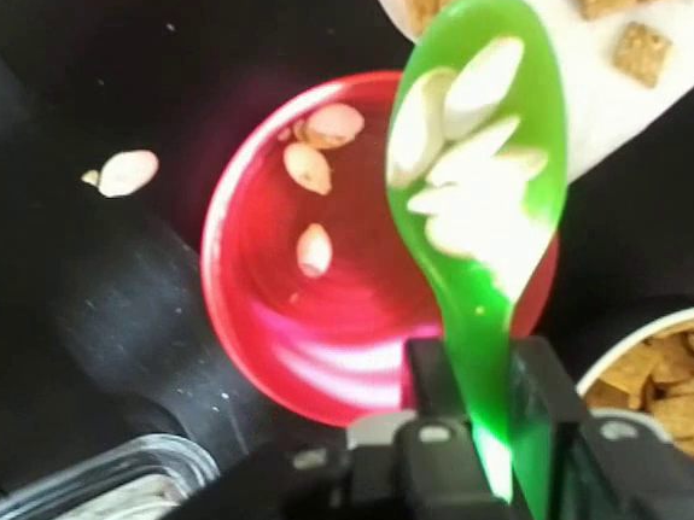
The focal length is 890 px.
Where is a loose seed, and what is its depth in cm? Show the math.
Pixel: (129, 171)
Edges: (98, 177), (157, 169)
Apparent span = √((157 − 98)² + (177 − 169)²) = 60 px
Physical span ≈ 2.1 cm
Distance from the camera = focal length × physical span / apparent span = 890 × 2.1 / 60 = 31.1 cm
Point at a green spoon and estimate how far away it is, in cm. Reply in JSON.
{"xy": [477, 316], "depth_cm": 15.8}
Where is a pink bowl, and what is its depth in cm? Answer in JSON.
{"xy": [262, 304], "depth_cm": 32.5}
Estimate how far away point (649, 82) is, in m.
0.333
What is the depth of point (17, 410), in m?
0.326
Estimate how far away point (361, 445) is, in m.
0.134
